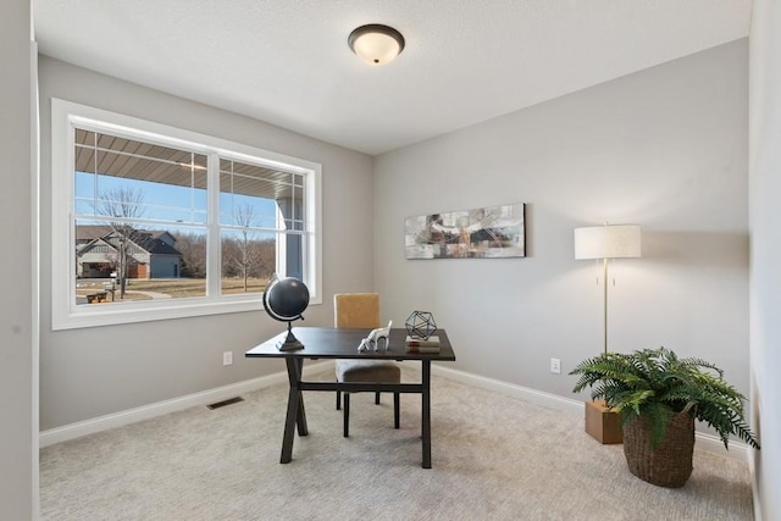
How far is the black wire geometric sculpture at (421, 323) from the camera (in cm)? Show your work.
Endpoints: (404, 325), (436, 325)
True size ≈ 21.9 cm
Size in the image = 436 − 404 = 32 px
Focal length ≈ 340 px
Depth = focal length × true size / size in the image = 340 × 21.9 / 32 = 232.7 cm
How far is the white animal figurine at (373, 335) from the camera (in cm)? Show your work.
Endpoints: (357, 346), (388, 346)
True size ≈ 19.5 cm
Size in the image = 388 − 357 = 31 px
Depth = focal length × true size / size in the image = 340 × 19.5 / 31 = 213.9 cm
